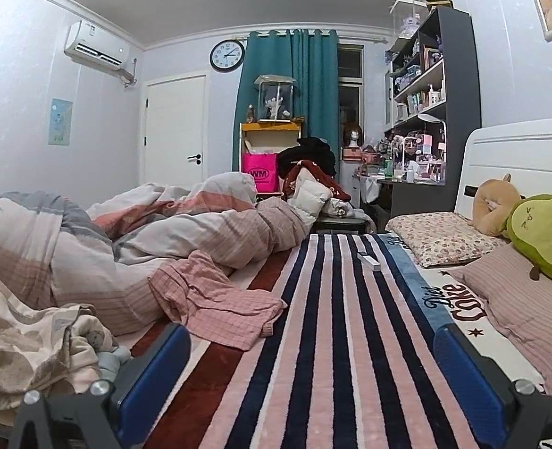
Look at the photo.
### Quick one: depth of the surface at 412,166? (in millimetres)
1538

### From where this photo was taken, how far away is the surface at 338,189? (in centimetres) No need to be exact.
220

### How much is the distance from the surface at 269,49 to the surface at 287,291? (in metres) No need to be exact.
2.95

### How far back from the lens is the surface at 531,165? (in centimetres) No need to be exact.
80

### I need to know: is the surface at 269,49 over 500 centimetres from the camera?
no

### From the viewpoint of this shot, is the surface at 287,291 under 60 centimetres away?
no

